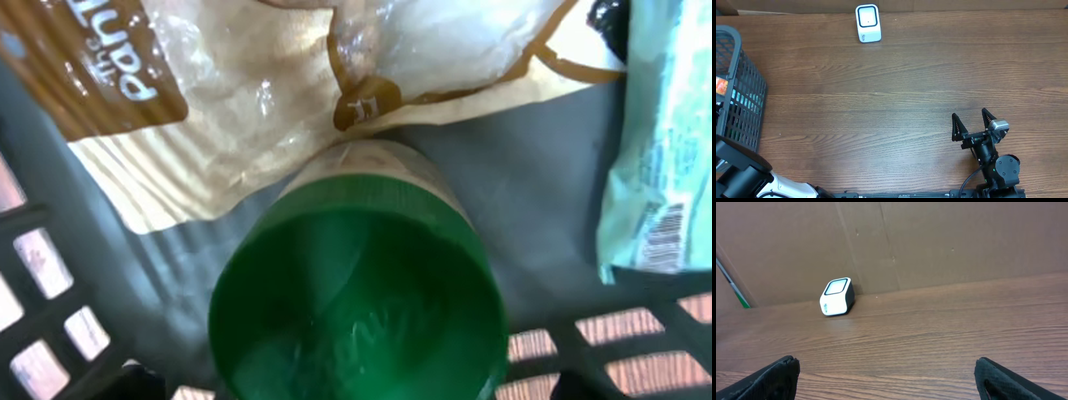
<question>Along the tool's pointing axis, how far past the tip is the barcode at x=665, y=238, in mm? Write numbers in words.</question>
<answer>Fifty-seven millimetres</answer>
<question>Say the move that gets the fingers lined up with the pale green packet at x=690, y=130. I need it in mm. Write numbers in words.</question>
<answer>Right one hundred two millimetres; up forty-five millimetres</answer>
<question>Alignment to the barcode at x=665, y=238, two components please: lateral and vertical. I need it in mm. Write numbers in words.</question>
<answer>Right one hundred six millimetres; up nine millimetres</answer>
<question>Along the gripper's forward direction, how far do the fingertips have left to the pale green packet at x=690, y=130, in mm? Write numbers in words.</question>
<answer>Fifty-seven millimetres</answer>
